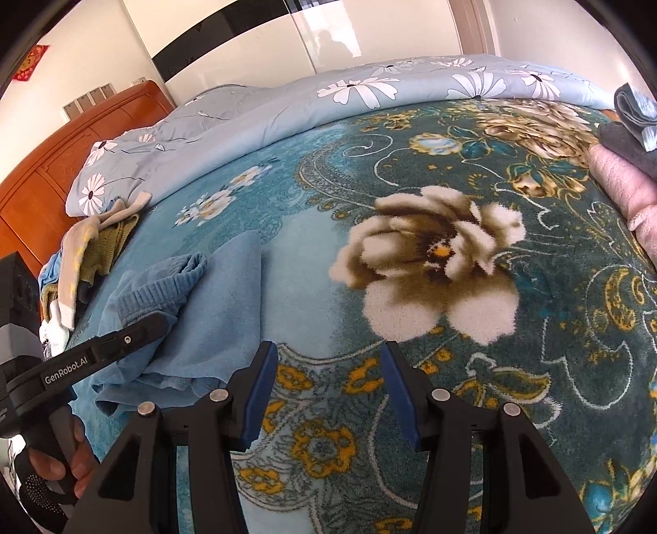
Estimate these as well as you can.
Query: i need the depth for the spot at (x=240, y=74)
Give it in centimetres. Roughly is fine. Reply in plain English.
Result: 121 cm or so.
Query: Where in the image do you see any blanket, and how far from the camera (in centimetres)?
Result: (x=431, y=263), 17 cm
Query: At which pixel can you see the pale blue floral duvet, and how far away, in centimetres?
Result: (x=369, y=94), 40 cm
